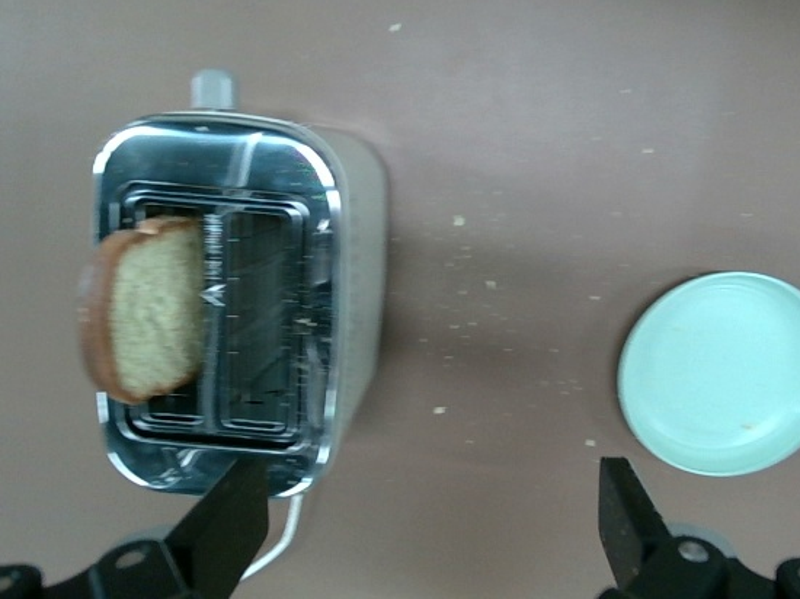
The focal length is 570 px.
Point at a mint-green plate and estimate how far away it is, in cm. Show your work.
Pixel: (729, 374)
Endpoints: (728, 272), (728, 474)
Span in the image = 474 - 272 = 202 px
Real span ≈ 19.9 cm
Depth = focal length * real span / span in the image = 570 * 19.9 / 202 = 56.2 cm
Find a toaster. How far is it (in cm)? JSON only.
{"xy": [285, 195], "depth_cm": 33.2}
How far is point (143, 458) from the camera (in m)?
0.359
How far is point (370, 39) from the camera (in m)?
0.490
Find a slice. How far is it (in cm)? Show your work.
Pixel: (140, 311)
Endpoints: (141, 224), (141, 401)
Span in the image = 401 - 224 = 177 px
Real span ≈ 10.3 cm
Depth = focal length * real span / span in the image = 570 * 10.3 / 177 = 33.2 cm
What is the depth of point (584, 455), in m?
0.555
